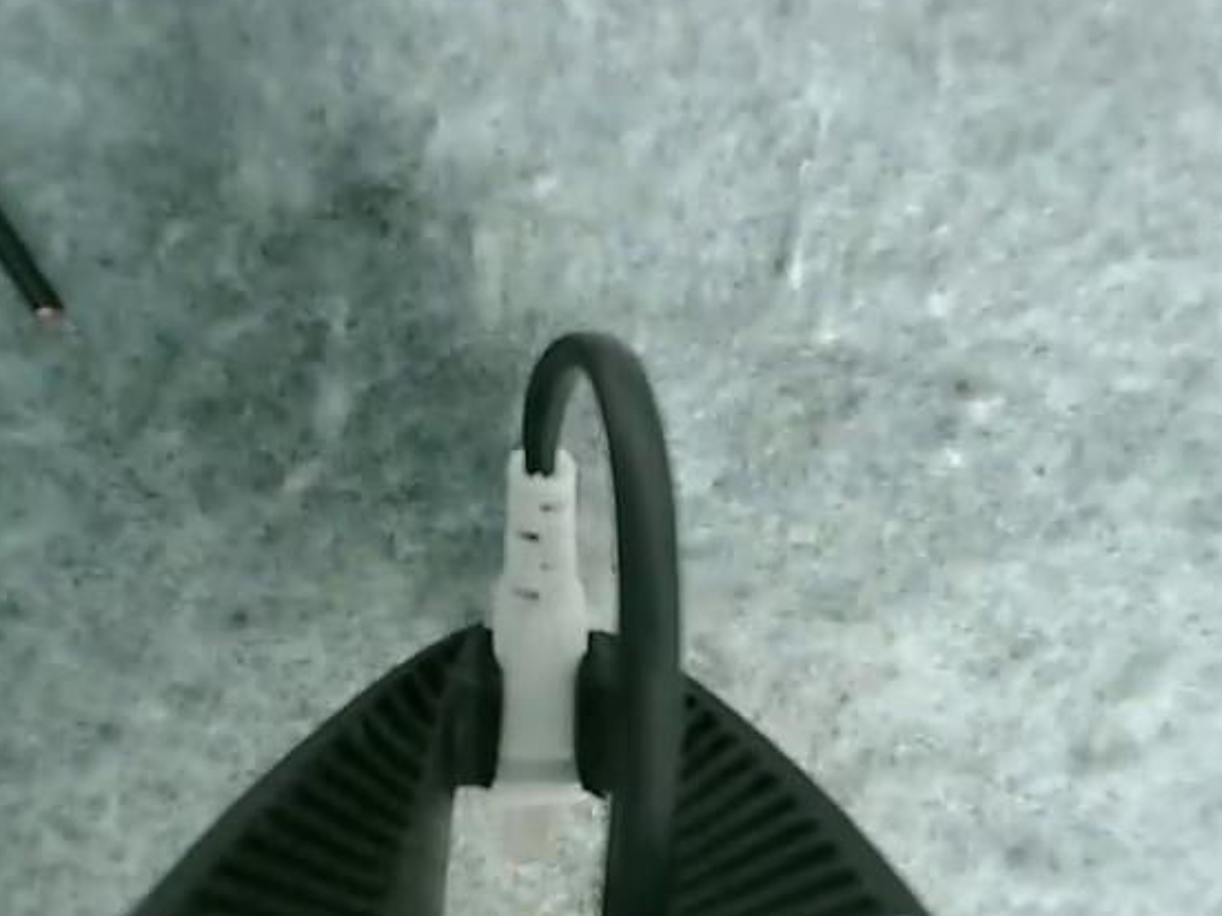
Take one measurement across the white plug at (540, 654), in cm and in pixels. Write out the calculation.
True size ≈ 1.0 cm
Endpoints: (497, 654), (584, 654)
Size in pixels = 584 - 497 = 87 px
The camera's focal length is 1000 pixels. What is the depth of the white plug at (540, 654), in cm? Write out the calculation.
Distance = focal length · true size / size in pixels = 1000 · 1.0 / 87 = 11.5 cm
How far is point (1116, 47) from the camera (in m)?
0.146
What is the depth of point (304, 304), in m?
0.149
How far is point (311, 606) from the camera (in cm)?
15.2
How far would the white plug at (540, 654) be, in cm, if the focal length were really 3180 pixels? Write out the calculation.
Distance = focal length · true size / size in pixels = 3180 · 1.0 / 87 = 36.6 cm
